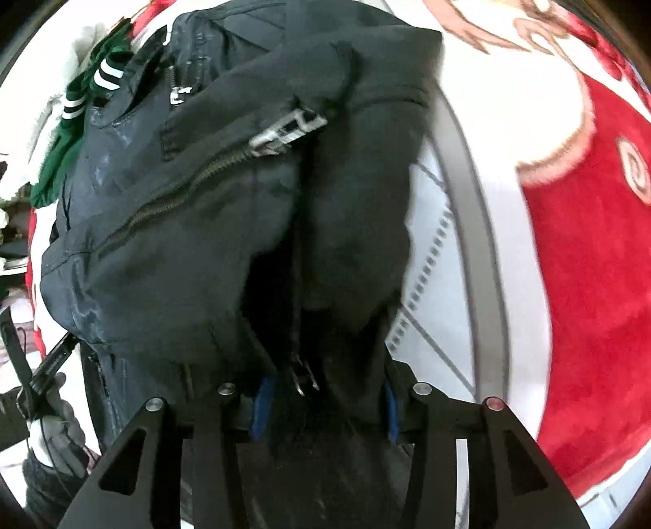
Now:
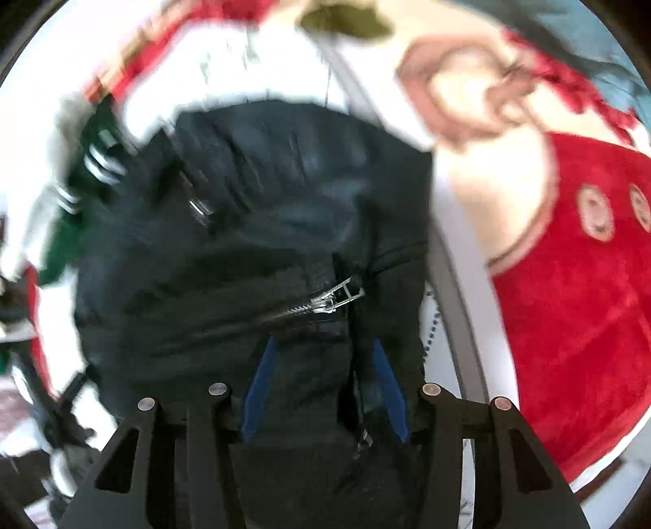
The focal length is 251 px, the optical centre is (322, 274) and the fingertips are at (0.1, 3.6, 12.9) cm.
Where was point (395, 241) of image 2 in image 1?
[378, 82]
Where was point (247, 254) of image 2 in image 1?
[204, 116]
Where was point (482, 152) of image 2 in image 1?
[508, 59]
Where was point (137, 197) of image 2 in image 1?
[127, 93]
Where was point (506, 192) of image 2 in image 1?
[537, 103]
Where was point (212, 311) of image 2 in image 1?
[157, 184]
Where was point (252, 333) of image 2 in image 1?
[187, 203]
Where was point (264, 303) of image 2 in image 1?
[203, 161]
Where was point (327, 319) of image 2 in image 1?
[272, 165]
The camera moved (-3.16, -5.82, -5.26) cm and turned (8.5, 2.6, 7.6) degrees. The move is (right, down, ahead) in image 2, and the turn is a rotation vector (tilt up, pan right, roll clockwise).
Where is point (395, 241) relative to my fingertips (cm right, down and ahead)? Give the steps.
Same point in image 1: (378, 82)
Lens distortion: too large to triangulate
Depth ≈ 15.6 cm
Right of the camera ≈ 4.7 cm
Down from the camera ≈ -2.1 cm
From the fingertips = (right, down, depth) - fingertips = (4.7, -2.1, 15.6) - (0.1, 3.6, 12.9) = (4.6, -5.7, 2.7) cm
Between the fingers? no
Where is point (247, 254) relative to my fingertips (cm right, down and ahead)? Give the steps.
Same point in image 1: (204, 116)
Lens distortion: too large to triangulate
Depth ≈ 18.1 cm
Right of the camera ≈ -5.6 cm
Down from the camera ≈ -1.5 cm
From the fingertips = (right, down, depth) - fingertips = (-5.6, -1.5, 18.1) - (0.1, 3.6, 12.9) = (-5.7, -5.1, 5.2) cm
Between the fingers? no
